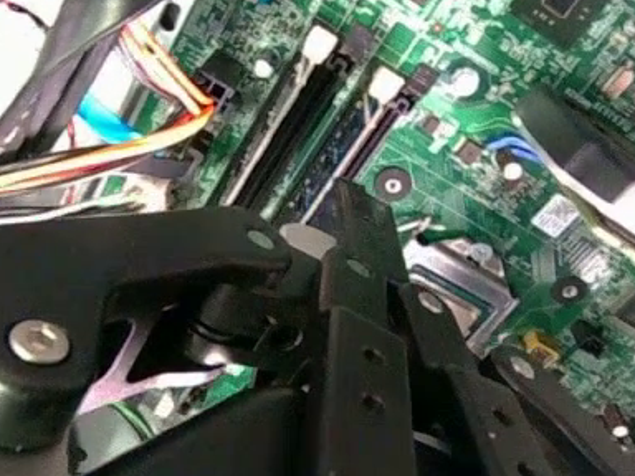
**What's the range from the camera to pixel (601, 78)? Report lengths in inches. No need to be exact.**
8 inches

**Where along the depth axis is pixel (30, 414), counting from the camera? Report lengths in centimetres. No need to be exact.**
7 centimetres

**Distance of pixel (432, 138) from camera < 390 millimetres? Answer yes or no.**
yes

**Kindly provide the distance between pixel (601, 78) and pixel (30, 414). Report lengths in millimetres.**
181 millimetres

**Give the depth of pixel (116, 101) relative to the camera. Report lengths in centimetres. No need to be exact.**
21 centimetres

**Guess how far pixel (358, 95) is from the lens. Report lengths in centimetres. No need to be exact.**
19 centimetres

